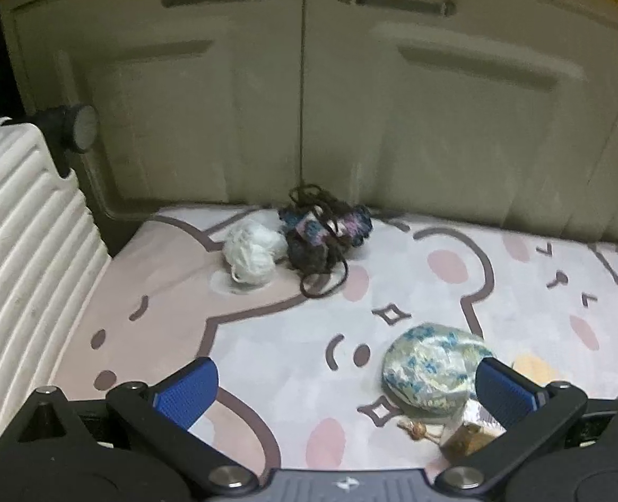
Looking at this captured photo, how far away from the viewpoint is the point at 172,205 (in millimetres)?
494

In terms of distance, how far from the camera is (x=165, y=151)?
1.460ft

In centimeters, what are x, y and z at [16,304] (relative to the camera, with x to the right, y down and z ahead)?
(-26.1, 4.2, 27.8)

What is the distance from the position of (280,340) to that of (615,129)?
43.1cm

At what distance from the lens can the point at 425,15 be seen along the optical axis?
0.303 metres

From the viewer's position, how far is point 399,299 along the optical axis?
1.247 feet

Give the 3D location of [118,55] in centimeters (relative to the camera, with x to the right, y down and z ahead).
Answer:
(-21.1, -21.1, 35.7)

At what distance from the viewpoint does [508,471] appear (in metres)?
0.057

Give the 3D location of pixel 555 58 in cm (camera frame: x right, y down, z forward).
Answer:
(23.6, -19.6, 30.2)

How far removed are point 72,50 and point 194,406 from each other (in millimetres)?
429

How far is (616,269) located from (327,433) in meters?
0.429

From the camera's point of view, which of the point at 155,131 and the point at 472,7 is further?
the point at 155,131

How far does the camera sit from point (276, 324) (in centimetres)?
36.1

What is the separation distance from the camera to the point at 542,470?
0.052 meters

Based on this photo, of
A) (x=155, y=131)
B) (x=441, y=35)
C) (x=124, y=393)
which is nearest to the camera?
(x=124, y=393)

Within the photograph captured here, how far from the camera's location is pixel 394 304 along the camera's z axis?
1.238ft

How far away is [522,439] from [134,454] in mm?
77

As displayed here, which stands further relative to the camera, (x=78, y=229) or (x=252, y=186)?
(x=252, y=186)

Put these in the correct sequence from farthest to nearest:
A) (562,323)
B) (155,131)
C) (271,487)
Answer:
(155,131) → (562,323) → (271,487)

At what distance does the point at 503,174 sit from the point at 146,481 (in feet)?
1.492

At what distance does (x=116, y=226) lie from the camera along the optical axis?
1.688 feet

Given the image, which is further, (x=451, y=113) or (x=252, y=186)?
(x=252, y=186)

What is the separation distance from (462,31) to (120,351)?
1.439 feet
